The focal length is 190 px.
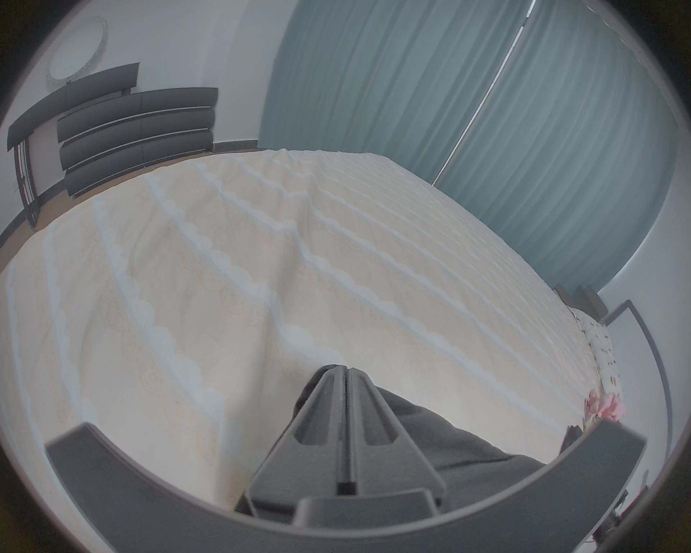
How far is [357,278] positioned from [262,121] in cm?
212.7

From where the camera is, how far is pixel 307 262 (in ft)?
0.573

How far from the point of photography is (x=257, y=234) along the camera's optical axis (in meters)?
0.178

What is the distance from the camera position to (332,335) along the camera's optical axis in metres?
0.135

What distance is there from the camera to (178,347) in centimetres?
8.9

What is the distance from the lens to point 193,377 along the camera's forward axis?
83 millimetres

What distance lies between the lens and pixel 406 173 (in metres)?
0.786

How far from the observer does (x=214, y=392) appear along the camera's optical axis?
8.3 centimetres

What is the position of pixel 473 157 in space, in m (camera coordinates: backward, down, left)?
(-0.901, -0.743, -0.811)

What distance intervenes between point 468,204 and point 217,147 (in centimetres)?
203.7

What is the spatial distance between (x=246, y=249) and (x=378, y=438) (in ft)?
0.561

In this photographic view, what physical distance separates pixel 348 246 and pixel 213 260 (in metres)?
0.141

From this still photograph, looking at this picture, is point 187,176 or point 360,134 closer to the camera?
point 187,176

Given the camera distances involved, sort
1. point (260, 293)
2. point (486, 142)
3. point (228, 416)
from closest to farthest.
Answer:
point (228, 416), point (260, 293), point (486, 142)

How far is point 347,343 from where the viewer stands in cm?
13.5

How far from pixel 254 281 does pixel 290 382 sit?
0.271 ft

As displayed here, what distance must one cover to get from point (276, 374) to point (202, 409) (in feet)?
0.161

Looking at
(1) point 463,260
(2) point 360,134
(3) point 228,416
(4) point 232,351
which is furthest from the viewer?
(2) point 360,134

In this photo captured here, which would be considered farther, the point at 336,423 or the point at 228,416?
the point at 228,416

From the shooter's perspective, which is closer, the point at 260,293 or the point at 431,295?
the point at 260,293

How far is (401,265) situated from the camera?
23.0 centimetres

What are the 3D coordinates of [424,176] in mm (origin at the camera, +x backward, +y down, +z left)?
(-1120, -679, -547)

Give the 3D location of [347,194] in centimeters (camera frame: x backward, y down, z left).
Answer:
(-32.4, -14.8, -0.6)
